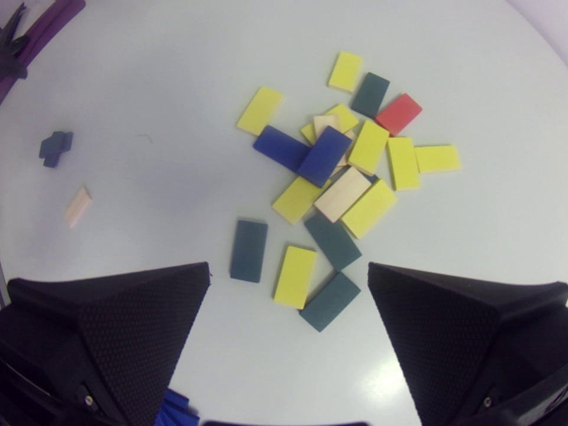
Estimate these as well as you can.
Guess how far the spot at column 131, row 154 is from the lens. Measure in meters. 0.21m, roughly.
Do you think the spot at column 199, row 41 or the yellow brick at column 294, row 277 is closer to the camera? The yellow brick at column 294, row 277, by the look of it.
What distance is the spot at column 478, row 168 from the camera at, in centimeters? Roughly 19cm.
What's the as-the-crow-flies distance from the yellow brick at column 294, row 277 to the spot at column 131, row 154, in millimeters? Looks like 177mm.
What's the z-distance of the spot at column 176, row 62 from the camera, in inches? I'd estimate 9in.
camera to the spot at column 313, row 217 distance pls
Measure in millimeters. 188mm, roughly.
